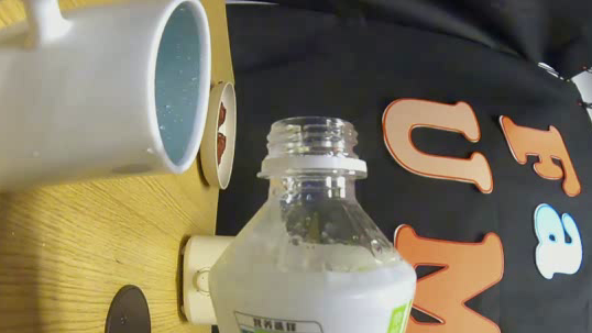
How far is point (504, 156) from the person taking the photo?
3.022 ft

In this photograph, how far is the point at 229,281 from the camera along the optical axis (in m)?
0.08

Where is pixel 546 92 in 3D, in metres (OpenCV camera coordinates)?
(0.961, -0.427, 1.179)

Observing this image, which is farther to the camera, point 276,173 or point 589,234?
point 589,234

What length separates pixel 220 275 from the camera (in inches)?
3.28

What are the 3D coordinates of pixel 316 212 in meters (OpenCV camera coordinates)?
(0.005, 0.013, 0.091)

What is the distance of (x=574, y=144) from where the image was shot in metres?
1.08

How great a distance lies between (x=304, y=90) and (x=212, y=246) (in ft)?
1.90

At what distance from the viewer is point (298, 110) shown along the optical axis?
34.14 inches

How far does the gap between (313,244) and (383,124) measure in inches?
32.90

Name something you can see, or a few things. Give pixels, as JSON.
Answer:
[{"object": "white cup", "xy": [65, 100]}]

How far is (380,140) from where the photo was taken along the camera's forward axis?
2.802 feet

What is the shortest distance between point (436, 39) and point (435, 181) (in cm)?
65.1

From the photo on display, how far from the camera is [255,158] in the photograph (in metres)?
0.79

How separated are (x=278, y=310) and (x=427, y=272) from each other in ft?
2.34

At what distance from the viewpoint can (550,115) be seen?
110.7cm

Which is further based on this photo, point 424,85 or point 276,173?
point 424,85

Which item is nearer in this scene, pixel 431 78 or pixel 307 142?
pixel 307 142
